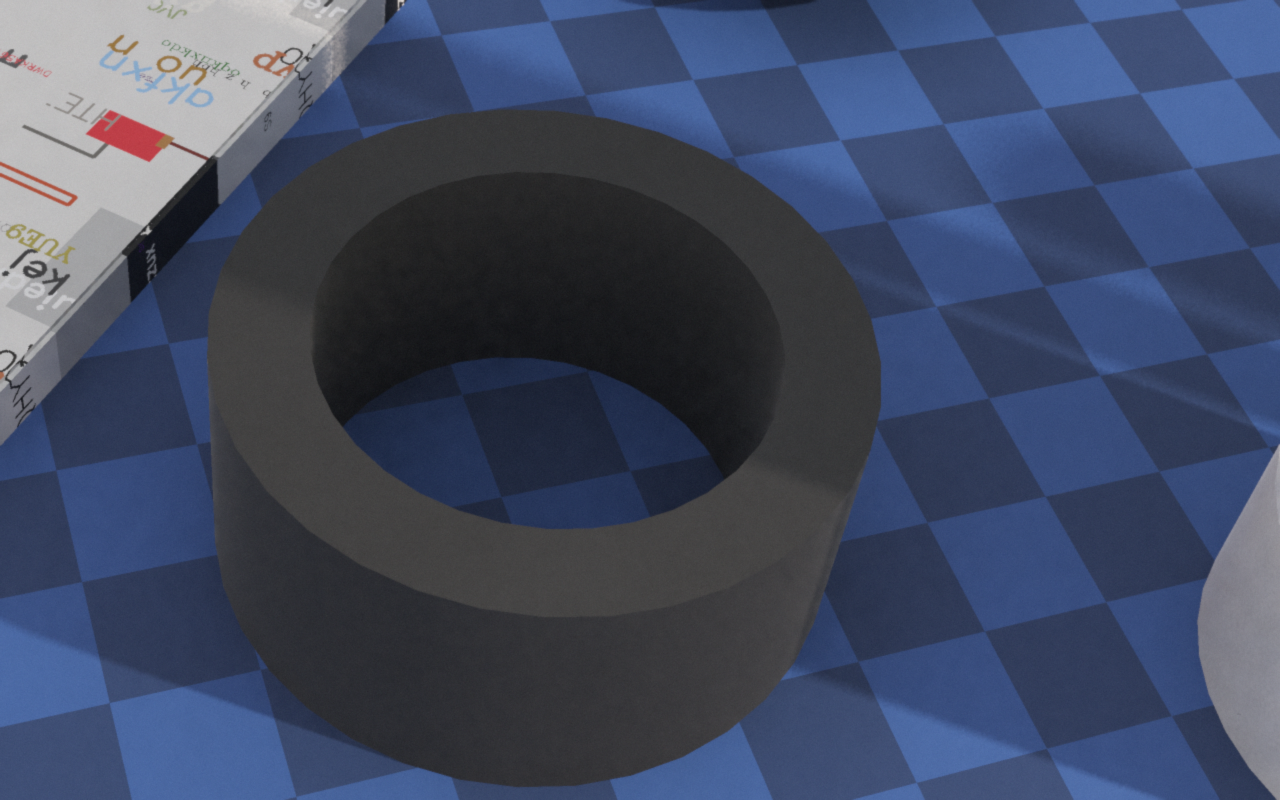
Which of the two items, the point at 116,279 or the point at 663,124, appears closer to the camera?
the point at 116,279

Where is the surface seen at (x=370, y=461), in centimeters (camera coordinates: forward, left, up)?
(32.1, 4.0, -0.9)

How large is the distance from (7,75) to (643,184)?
0.441 feet

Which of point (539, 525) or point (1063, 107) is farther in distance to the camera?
point (1063, 107)

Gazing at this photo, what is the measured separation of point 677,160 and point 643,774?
0.105m

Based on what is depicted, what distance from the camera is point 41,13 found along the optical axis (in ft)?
1.401

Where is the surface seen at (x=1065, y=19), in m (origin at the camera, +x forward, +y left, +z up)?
(0.489, -0.097, 0.087)

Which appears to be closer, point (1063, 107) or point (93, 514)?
point (93, 514)

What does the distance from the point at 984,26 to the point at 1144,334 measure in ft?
0.309

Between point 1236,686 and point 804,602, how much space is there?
3.07 inches

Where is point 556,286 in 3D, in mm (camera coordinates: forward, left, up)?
(387, 15, 21)

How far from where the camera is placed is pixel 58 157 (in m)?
0.402

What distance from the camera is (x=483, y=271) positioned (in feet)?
1.253

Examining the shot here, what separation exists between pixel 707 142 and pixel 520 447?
0.305 ft

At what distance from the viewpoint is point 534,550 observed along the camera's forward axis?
314mm

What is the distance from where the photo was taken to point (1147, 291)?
1.425 feet

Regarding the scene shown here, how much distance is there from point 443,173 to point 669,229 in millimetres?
40

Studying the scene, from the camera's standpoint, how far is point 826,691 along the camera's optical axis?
1.187 feet

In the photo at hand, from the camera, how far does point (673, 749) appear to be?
1.136ft

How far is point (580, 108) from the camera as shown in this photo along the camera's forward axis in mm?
449

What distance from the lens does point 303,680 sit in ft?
1.123
